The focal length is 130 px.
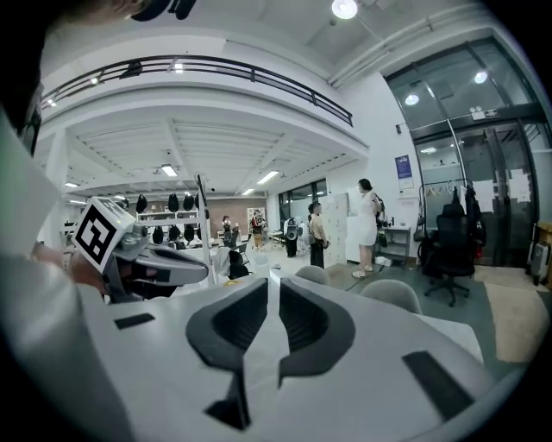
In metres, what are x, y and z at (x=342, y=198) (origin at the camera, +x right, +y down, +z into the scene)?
(1.622, -0.436, 2.894)

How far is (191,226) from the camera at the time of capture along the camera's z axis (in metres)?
1.633

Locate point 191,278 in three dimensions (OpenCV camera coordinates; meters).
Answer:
(-0.123, 0.091, 0.162)

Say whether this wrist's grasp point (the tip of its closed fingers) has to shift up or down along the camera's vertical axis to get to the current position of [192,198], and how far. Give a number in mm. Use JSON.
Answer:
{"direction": "up", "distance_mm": 295}

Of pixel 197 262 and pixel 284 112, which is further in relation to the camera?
pixel 284 112

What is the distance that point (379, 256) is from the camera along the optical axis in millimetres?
2220

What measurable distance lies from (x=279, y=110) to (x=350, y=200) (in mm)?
2411

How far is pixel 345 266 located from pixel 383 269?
2.816 feet

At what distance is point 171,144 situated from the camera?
1615 mm

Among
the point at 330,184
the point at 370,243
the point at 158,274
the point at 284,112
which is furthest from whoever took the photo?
the point at 330,184

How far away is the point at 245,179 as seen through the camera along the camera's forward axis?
4537 mm

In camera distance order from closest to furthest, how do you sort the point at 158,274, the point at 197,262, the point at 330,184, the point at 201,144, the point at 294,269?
the point at 158,274, the point at 197,262, the point at 201,144, the point at 294,269, the point at 330,184

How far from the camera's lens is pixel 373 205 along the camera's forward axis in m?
1.834

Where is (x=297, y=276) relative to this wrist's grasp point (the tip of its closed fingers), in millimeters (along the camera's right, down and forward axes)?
(164, 356, 724)

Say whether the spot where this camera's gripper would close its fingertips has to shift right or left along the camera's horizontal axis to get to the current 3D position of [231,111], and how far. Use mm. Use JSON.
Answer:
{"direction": "left", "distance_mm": 496}

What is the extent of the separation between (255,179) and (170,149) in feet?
8.982

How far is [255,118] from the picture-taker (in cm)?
142.9

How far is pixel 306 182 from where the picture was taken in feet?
15.125

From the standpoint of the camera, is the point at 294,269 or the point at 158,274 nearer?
the point at 158,274

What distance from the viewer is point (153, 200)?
3639mm

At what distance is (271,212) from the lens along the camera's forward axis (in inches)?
207.53

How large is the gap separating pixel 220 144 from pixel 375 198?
298.1 cm

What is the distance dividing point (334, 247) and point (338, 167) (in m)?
2.187

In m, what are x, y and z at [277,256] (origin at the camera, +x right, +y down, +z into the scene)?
(0.080, 1.352, 4.246)

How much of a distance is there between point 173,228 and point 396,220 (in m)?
3.904

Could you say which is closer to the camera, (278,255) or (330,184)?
(330,184)

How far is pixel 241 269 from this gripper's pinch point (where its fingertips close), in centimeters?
128.5
